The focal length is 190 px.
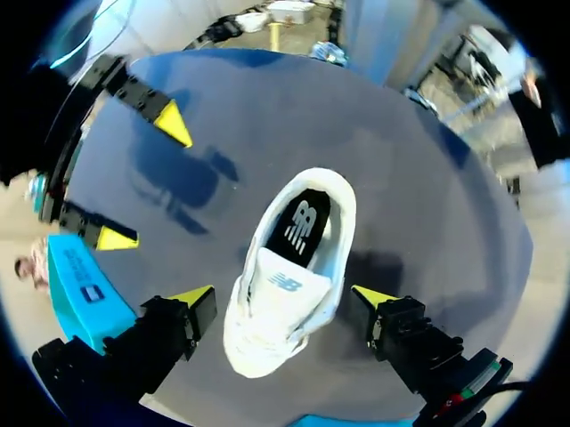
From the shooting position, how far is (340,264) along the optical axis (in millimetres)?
159

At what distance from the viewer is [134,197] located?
0.292 m

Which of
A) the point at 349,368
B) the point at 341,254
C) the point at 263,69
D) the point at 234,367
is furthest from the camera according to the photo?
the point at 263,69

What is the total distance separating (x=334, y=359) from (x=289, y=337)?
0.151 m

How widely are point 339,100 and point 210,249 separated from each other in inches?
12.59

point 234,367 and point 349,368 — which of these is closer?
point 234,367

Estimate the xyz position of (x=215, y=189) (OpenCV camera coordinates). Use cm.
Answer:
(-10.4, -4.3, 27.1)

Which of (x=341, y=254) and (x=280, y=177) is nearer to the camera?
(x=341, y=254)

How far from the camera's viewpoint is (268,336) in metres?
0.161

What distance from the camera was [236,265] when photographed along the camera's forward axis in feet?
0.847

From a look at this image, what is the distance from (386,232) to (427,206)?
9.0cm

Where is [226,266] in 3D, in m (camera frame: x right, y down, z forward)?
(-0.082, 0.070, 0.260)

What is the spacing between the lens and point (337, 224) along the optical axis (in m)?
0.178

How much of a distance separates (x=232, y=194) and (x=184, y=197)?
8.6 centimetres

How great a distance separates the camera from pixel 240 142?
27.3 cm

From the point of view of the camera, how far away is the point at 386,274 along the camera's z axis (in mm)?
234

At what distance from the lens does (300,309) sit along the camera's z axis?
0.482 ft
